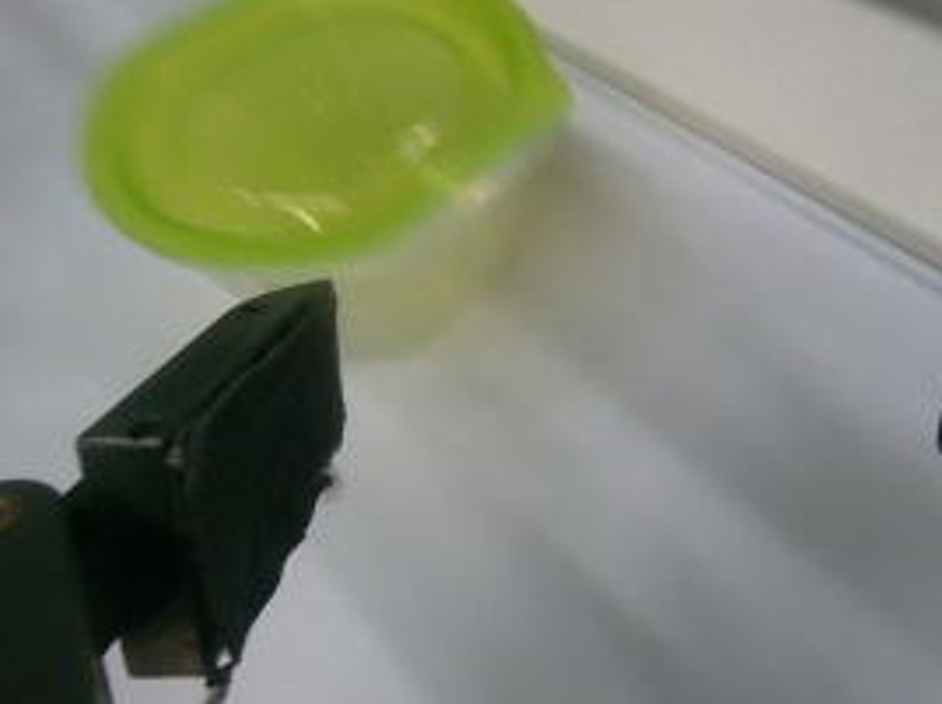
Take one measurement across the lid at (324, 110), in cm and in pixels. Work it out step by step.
Actual size ≈ 10.0 cm
Edges: (111, 213), (524, 14)
Size in the image = √((524 − 111)² + (213 − 14)²) = 458 px
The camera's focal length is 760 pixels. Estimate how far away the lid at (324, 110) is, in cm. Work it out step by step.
Distance = focal length × actual size / size in the image = 760 × 10.0 / 458 = 16.6 cm
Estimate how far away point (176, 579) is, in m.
0.065
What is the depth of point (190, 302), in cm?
21.7
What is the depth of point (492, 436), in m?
0.185
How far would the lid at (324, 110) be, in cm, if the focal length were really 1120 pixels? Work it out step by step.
Distance = focal length × actual size / size in the image = 1120 × 10.0 / 458 = 24.5 cm
